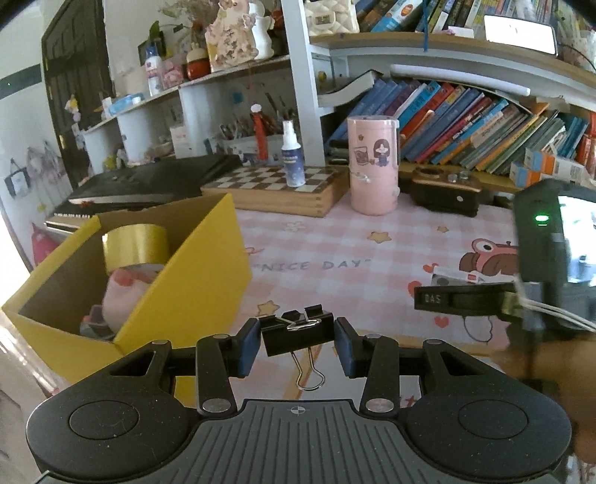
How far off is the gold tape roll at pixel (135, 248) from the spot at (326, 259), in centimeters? About 23.9 cm, straight-line.
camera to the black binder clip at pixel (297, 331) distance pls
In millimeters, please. Looks like 139 mm.
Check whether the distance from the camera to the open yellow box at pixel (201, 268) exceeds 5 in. yes
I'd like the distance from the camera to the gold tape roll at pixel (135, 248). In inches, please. 9.8 in, roughly.
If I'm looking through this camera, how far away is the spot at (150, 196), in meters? Approximately 0.622 m.
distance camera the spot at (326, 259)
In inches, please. 14.7 in or so.
